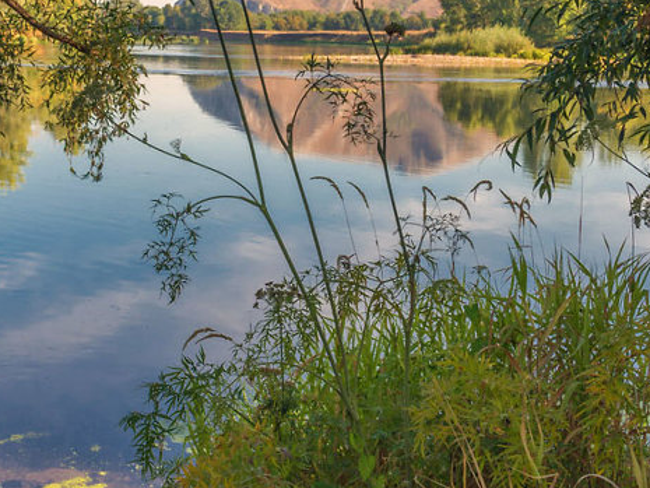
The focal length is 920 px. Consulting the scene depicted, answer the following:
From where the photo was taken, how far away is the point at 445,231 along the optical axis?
13.0ft

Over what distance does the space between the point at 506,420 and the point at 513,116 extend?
22.6 meters

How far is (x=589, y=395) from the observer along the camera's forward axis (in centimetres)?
320

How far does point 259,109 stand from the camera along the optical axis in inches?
1178

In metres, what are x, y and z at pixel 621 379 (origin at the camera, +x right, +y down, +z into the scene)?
(0.94, 0.43, 3.15)

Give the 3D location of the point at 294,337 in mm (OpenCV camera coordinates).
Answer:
(-163, 457, 4573)

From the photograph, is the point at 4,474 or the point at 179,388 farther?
the point at 4,474

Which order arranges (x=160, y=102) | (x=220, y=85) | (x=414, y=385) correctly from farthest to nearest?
(x=220, y=85)
(x=160, y=102)
(x=414, y=385)

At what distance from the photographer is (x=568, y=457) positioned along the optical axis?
320 cm

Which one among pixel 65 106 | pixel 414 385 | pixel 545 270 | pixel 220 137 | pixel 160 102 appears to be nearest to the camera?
pixel 414 385

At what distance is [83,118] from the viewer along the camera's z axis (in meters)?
6.76

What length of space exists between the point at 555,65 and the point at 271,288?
87.3 inches

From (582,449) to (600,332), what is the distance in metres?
0.41

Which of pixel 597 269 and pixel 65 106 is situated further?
pixel 65 106

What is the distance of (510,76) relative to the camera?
37.4 metres

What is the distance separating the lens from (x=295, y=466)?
12.0 ft

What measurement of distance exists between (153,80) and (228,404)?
31.7 m

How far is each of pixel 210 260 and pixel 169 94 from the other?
17502 mm

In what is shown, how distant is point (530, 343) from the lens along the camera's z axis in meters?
3.29

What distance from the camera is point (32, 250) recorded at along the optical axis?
1347cm

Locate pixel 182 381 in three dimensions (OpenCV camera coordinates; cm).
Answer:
(-67, 63, 425)

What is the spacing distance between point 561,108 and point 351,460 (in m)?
2.45

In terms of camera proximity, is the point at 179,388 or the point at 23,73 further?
the point at 23,73
